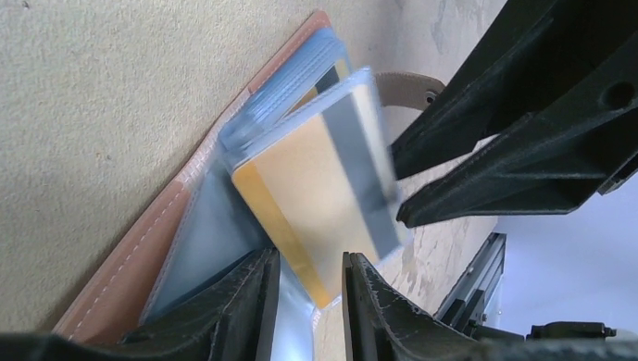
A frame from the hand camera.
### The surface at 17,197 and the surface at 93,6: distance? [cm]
4.7 cm

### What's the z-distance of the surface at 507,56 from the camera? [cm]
14.6 cm

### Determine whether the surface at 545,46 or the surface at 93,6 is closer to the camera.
The surface at 93,6

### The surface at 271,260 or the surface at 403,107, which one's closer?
The surface at 271,260

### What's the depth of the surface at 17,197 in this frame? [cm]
8.5 cm

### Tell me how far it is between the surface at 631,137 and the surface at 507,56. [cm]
5.3 cm

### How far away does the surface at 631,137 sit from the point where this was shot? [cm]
14.1 cm

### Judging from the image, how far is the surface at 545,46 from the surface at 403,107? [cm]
11.3 cm

